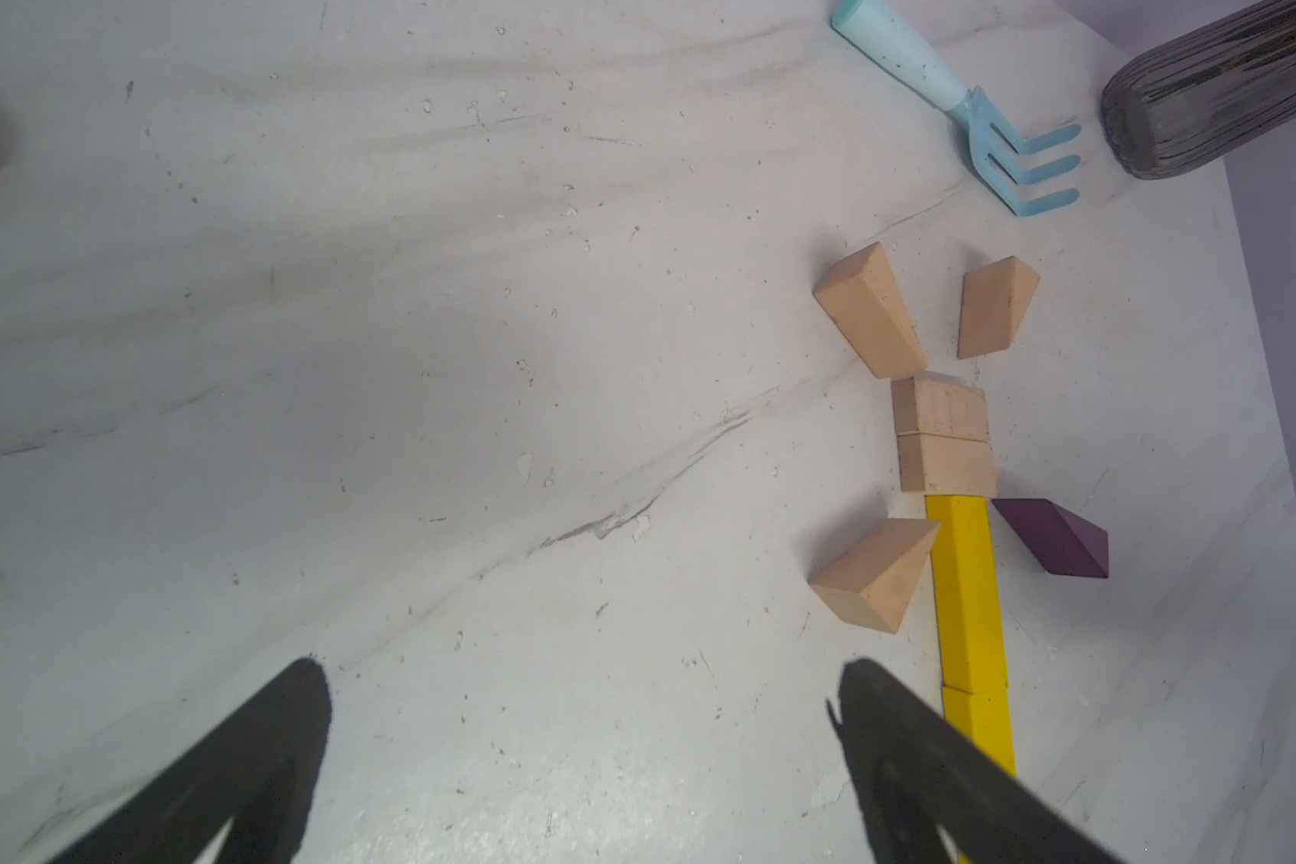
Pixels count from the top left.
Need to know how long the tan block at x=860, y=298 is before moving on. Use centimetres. 6.6 cm
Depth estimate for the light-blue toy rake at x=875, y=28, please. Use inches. 12.4 in
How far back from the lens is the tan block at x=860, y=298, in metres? 0.263 m
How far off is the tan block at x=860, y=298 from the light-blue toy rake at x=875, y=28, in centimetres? 17.5 cm
